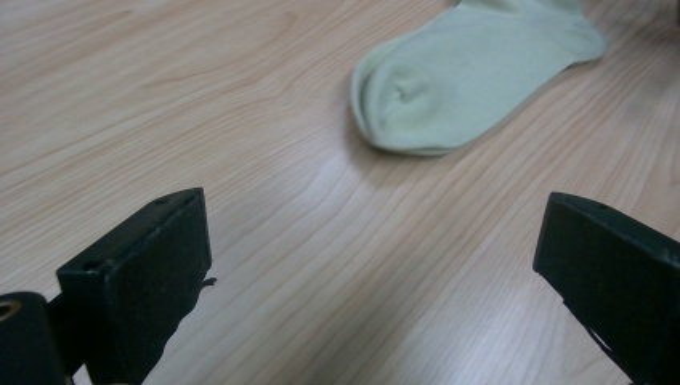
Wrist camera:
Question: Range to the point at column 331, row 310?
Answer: Around 13.6 centimeters

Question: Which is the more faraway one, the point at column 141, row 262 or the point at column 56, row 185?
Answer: The point at column 56, row 185

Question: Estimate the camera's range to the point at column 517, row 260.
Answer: Around 15.3 centimeters

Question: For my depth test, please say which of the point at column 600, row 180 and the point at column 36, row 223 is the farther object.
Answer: The point at column 600, row 180

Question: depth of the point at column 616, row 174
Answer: Around 18.2 centimeters

